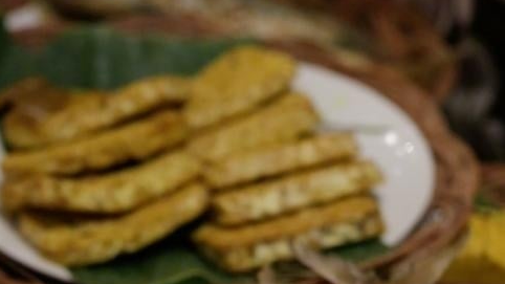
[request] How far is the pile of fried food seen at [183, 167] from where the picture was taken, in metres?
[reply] about 0.905 m
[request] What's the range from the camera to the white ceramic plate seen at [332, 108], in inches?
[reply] about 39.0 in
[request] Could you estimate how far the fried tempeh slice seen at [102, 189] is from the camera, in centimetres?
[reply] about 90.0 cm
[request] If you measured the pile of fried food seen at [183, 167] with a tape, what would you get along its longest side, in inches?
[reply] about 7.0 in
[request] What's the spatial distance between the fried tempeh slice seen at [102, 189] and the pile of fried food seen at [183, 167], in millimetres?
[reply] about 40 mm
